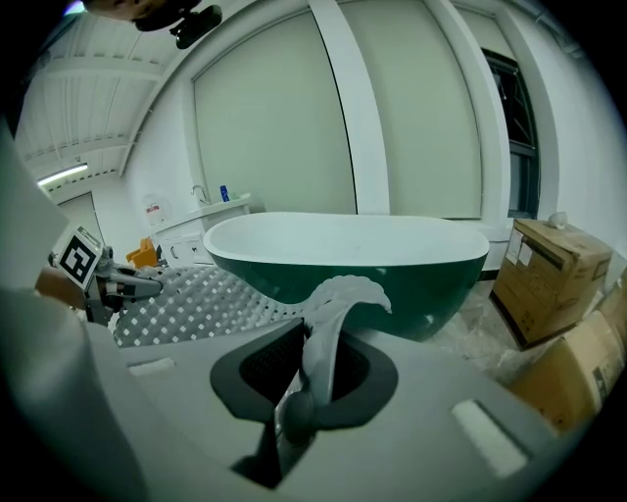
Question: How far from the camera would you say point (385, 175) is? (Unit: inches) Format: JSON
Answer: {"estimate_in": 29}

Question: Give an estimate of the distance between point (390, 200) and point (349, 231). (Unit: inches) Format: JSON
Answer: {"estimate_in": 15}

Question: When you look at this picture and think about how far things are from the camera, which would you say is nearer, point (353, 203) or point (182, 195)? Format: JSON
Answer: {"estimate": "point (353, 203)"}

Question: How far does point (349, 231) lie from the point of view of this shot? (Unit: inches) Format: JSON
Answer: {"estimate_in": 27}

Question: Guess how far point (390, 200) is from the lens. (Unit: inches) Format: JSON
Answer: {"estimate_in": 32}

